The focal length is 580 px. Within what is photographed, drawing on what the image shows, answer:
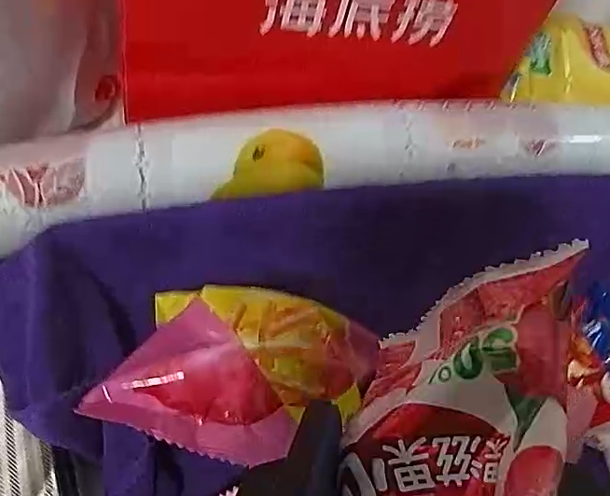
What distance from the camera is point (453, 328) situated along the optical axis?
0.094 meters

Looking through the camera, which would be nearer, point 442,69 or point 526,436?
point 526,436

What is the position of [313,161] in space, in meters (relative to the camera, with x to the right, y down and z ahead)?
(0.003, -0.038, 0.252)

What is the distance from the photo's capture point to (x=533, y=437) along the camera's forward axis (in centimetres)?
7.5

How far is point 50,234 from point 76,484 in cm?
9.9

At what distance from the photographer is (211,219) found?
0.248 meters

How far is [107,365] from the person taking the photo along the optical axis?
21.3cm

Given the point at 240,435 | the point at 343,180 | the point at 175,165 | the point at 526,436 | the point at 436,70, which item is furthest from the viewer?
the point at 436,70

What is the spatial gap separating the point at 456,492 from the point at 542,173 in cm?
25.6

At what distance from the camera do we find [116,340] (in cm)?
22.6

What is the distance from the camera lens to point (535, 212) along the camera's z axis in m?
0.298

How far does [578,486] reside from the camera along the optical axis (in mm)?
81

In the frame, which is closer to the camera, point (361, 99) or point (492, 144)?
point (492, 144)

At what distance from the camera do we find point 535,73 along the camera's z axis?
342 millimetres

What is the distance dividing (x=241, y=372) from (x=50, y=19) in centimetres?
18.5

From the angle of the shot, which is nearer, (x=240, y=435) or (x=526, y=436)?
(x=526, y=436)

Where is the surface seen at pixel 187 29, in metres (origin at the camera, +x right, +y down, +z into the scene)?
(-0.057, -0.100, 0.248)

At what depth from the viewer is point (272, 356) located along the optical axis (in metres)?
0.179

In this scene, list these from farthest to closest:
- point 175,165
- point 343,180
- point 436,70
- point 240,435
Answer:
1. point 436,70
2. point 343,180
3. point 175,165
4. point 240,435

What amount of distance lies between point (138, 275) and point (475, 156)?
172mm

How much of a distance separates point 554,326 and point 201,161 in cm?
18.4

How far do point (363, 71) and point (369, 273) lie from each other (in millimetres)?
106

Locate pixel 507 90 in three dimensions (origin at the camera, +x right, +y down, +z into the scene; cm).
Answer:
(12.6, -10.2, 33.9)
